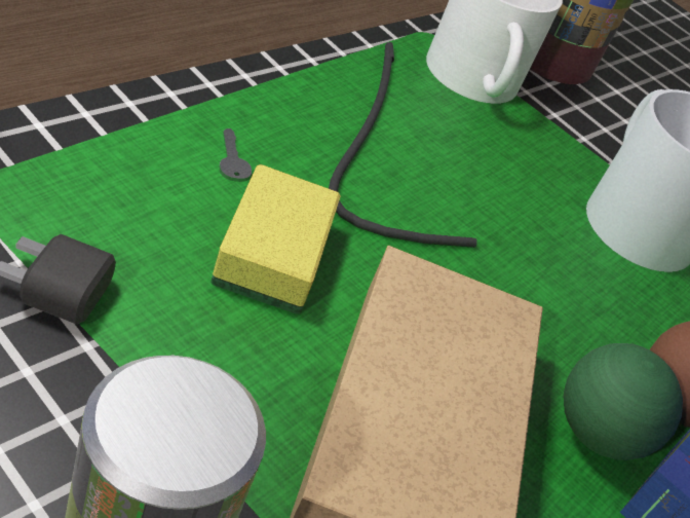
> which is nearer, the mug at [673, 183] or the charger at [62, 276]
The charger is nearer the lens.
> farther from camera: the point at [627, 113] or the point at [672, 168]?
The point at [627, 113] sits farther back.
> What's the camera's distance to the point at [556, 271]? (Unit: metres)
Approximately 0.669 m.
